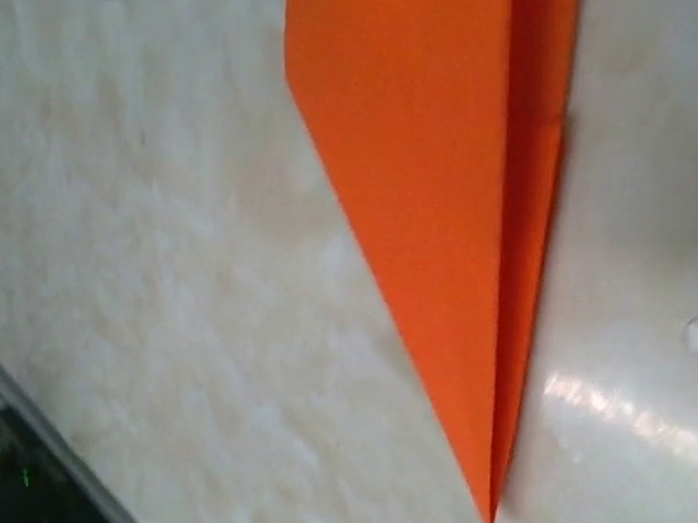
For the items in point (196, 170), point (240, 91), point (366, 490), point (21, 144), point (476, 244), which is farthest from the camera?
point (21, 144)

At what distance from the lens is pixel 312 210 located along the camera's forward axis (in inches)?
8.20

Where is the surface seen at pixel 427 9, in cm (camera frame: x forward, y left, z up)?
(15.8, -1.8, 5.7)

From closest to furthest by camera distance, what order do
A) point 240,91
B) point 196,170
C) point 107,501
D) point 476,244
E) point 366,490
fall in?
point 476,244, point 366,490, point 240,91, point 196,170, point 107,501

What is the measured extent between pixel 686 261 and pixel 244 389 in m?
0.173

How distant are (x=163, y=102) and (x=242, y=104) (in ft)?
0.179

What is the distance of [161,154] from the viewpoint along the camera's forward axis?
0.278m

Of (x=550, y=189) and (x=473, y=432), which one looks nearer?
(x=550, y=189)

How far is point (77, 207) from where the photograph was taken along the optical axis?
1.166 feet

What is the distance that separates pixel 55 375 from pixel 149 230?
17.8cm

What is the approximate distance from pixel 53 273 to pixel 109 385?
8.0 centimetres

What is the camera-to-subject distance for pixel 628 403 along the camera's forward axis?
0.133 m

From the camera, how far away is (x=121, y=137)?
30.4 cm

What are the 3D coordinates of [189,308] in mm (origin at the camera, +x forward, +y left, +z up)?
(279, 62, -19)

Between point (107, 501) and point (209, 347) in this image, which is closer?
point (209, 347)

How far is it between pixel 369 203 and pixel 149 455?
20.8cm

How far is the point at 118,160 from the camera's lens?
12.21 inches

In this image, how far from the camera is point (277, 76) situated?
0.699 ft

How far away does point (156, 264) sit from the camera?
0.295m

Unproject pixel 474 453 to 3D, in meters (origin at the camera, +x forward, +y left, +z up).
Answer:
(0.164, -0.031, -0.047)

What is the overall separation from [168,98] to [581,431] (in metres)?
0.196

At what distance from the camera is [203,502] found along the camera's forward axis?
0.966 ft

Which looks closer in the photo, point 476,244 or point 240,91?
point 476,244
